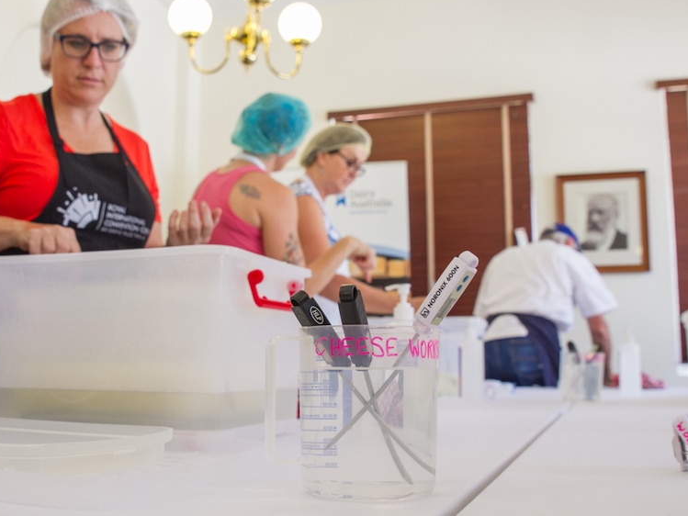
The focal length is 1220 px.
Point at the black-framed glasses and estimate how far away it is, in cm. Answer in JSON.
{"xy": [86, 46], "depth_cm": 264.4}
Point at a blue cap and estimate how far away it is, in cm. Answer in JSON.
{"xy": [272, 125], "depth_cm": 342.9}
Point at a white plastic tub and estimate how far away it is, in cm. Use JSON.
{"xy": [121, 336], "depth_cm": 198.9}
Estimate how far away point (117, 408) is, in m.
1.978
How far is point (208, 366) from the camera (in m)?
1.932
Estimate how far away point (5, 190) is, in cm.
249.3
